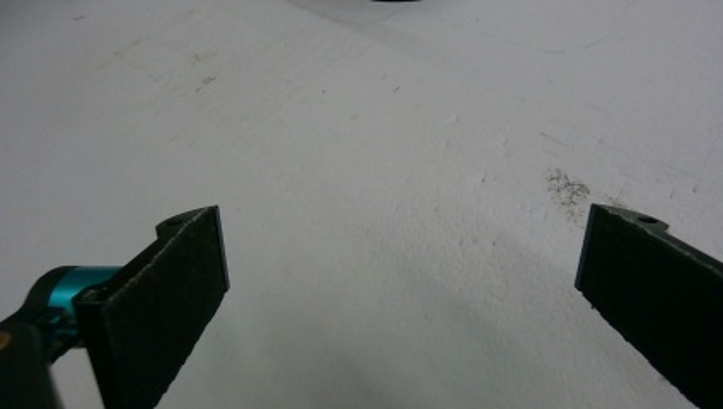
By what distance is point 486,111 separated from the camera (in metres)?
0.20

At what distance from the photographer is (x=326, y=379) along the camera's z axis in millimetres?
132

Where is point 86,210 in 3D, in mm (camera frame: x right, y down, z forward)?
(-143, 3, 191)

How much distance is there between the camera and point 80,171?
210 mm

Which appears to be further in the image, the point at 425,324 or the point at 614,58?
the point at 614,58

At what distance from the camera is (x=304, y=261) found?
0.524ft

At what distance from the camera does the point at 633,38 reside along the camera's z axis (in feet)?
0.73

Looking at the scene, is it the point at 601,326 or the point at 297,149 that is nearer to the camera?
the point at 601,326

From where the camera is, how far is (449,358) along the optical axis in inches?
5.16

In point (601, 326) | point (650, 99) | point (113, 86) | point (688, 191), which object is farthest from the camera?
point (113, 86)

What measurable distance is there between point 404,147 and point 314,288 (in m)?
0.09

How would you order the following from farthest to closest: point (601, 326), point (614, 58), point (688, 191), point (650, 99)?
point (614, 58) → point (650, 99) → point (688, 191) → point (601, 326)

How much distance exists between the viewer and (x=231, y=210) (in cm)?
18.0

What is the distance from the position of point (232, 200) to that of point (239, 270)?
0.131 ft

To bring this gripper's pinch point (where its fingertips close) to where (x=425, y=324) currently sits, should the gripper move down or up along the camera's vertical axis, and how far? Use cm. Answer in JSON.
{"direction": "down", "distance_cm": 3.9}

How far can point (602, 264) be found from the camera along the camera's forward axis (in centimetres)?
9.1

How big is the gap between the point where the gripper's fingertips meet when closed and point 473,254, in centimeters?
5.7

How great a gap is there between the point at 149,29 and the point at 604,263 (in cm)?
34.8

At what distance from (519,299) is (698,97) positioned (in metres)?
0.15

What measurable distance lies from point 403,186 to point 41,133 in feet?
0.77

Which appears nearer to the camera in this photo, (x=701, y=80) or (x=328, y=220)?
(x=328, y=220)

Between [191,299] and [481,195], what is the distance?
0.430ft

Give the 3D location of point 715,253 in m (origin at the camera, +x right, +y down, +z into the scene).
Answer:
(0.136, 0.019, 0.141)

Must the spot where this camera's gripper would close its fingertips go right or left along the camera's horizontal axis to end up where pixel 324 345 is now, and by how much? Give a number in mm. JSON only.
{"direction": "left", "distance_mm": 22}

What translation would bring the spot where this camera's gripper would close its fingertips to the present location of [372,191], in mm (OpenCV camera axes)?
(-3, -12, 65)

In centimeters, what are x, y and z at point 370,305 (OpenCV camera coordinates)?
(0.4, 4.0, 14.5)

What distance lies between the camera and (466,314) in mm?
139
